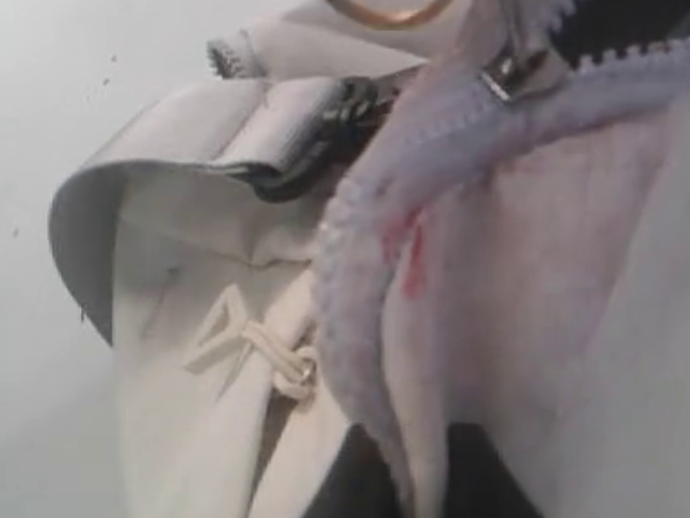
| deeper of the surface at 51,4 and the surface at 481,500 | the surface at 51,4 |
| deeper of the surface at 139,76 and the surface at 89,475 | the surface at 139,76 |
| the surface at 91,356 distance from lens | 305 millimetres |
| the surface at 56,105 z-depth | 357 millimetres |
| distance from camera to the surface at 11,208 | 335 millimetres |
